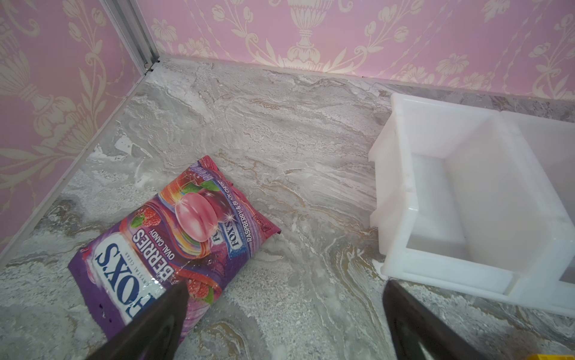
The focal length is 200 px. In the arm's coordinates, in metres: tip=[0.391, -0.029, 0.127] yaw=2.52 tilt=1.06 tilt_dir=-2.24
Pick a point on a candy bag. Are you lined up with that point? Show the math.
Candy bag: pixel (174, 231)
Where the gripper would land if lowered straight down: (276, 306)
Error right in the image ≈ -0.097 m
Error up in the image ≈ 0.055 m
Image right, in the arm's axes = (cos(yaw), sin(yaw)) = (cos(2.52), sin(2.52)) = (-0.813, 0.582)
Image up, in the arm's axes = (-sin(yaw), cos(yaw)) = (-0.582, -0.813)
Move = error right * image right + error up * image up = -0.097 * (-0.813, 0.582) + 0.055 * (-0.582, -0.813) = (0.047, -0.101) m
Target = tip + move = (0.391, -0.029) + (0.047, -0.101) = (0.438, -0.130) m
Distance to move = sqrt(0.047^2 + (-0.101)^2) = 0.111 m
Lined up (within 0.02 m)? 0.111 >= 0.02, so no
